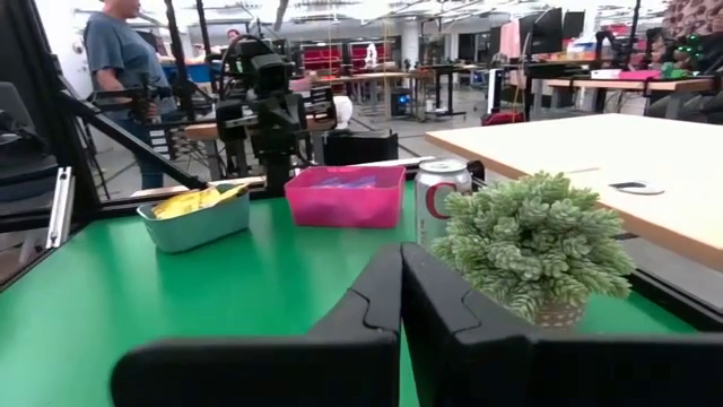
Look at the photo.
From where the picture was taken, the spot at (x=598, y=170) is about 0.742 meters away.
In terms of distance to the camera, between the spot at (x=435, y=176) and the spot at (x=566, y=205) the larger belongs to the spot at (x=435, y=176).
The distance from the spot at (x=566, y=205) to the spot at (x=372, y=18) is 4.458 meters.
